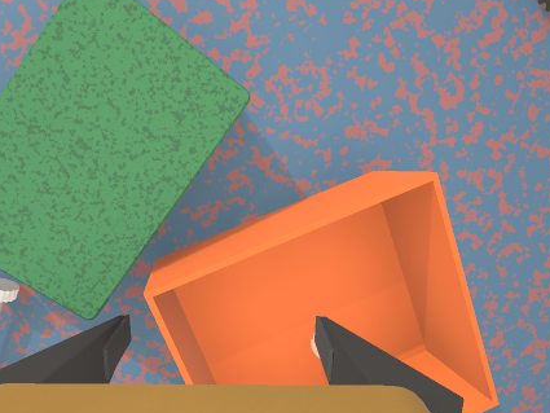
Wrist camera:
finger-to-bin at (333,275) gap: 7 centimetres.
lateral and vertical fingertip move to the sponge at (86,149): 5 centimetres left, then 8 centimetres up.
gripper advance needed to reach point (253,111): 3 centimetres.
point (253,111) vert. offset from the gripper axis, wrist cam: 9 centimetres up.
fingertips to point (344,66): 14 centimetres.
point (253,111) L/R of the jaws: Right.
